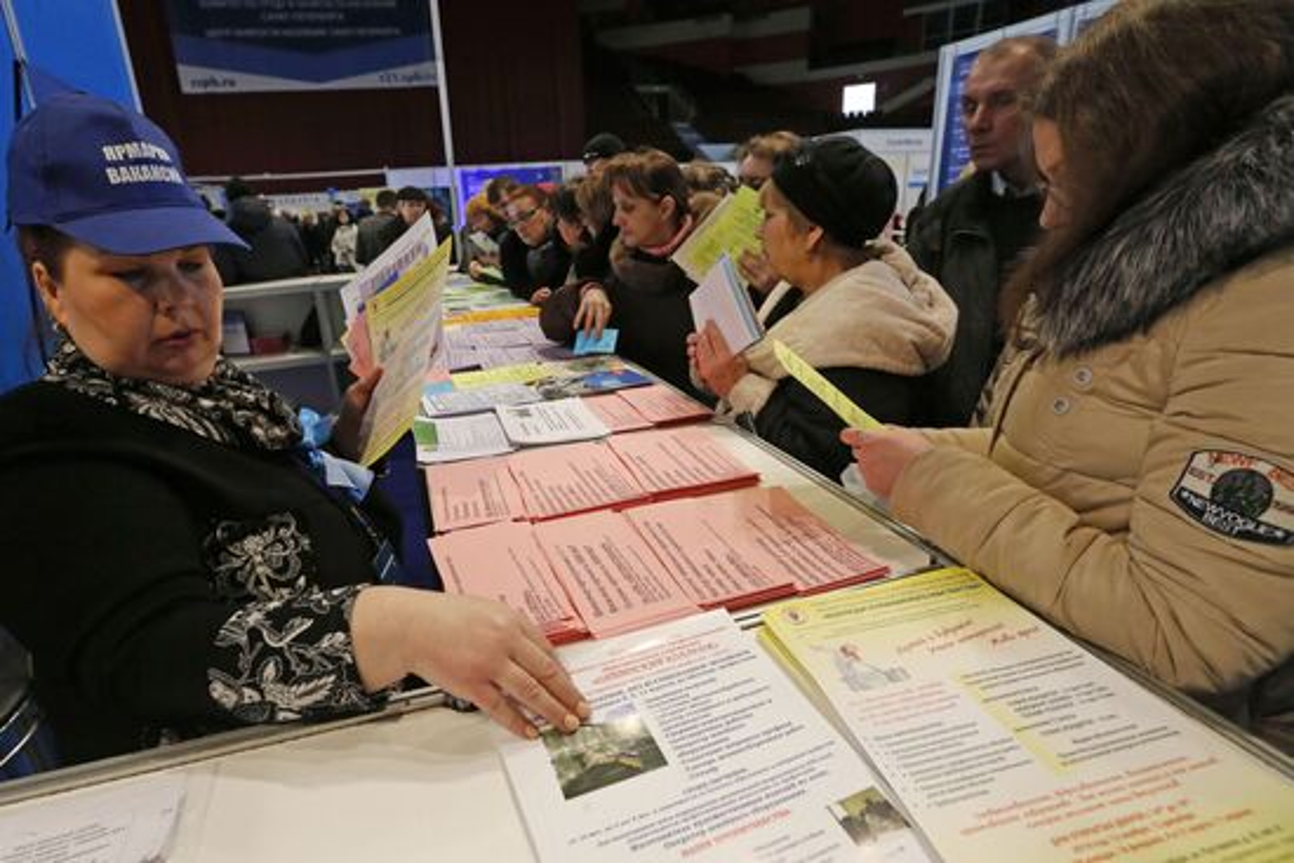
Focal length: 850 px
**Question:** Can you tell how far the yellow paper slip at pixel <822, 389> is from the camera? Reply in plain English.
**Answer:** Approximately 0.96 meters.

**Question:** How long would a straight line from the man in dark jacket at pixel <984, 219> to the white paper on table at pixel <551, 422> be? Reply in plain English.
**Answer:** It comes to 0.98 meters.

